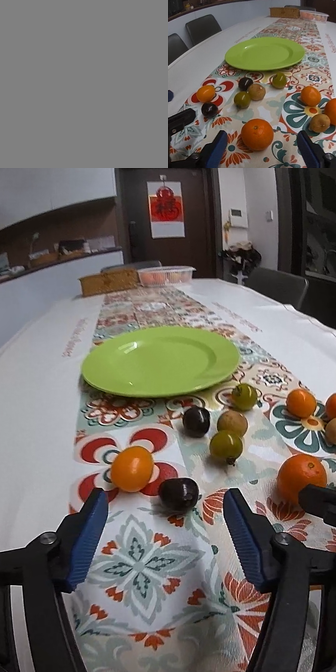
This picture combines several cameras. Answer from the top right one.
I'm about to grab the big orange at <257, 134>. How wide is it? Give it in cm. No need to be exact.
4 centimetres

